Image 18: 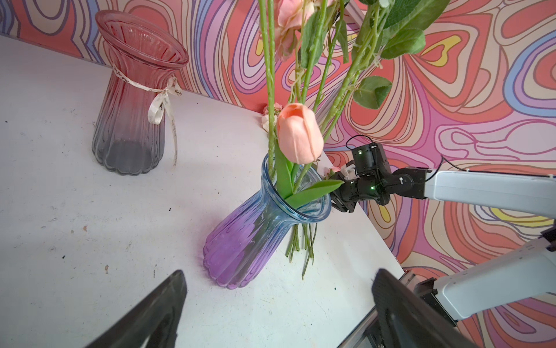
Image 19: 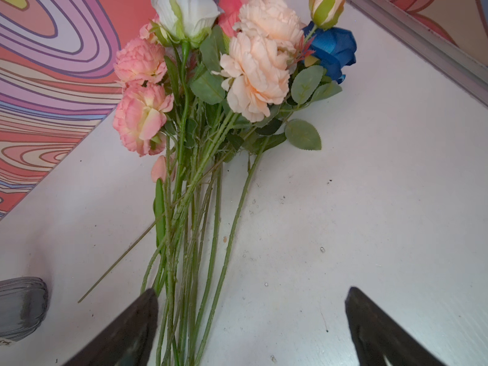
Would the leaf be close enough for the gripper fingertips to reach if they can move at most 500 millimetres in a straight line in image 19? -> yes
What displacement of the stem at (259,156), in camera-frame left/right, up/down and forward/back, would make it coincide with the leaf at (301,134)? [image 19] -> right: 57 millimetres; up: 29 millimetres; forward: 7 millimetres
